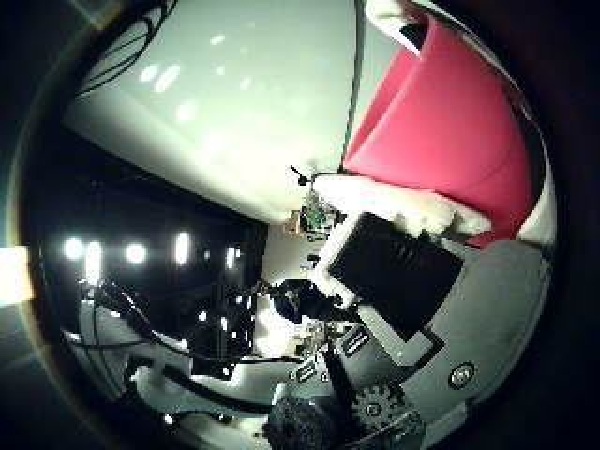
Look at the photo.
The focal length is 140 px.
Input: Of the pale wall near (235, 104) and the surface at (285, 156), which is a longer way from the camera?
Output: I think the surface at (285, 156).
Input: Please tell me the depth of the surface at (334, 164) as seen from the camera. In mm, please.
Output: Looks like 1156 mm.
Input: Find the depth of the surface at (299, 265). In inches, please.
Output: Depth: 257.0 in.
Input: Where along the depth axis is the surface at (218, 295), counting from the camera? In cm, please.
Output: Around 364.7 cm.
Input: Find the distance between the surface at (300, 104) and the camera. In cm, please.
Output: The depth is 61.8 cm.
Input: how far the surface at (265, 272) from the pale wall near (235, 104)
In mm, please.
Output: I get 6934 mm.
